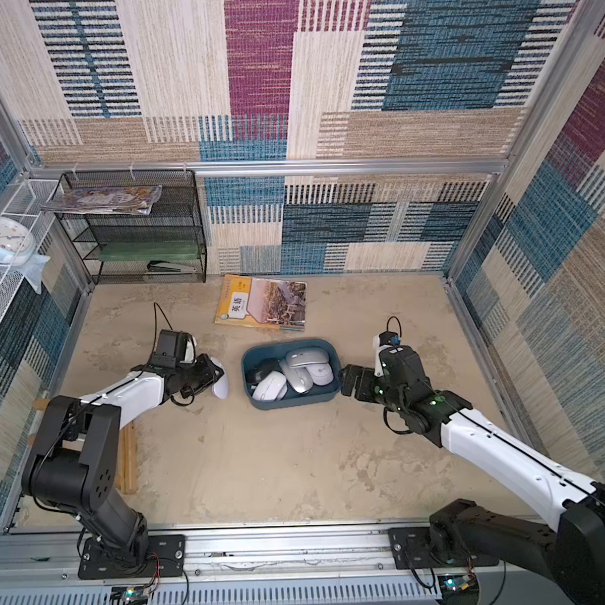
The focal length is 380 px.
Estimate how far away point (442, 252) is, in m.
1.21
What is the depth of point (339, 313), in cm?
114.4
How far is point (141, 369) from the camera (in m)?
0.70
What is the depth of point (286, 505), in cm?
80.8
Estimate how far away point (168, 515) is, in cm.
80.4
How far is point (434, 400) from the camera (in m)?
0.62
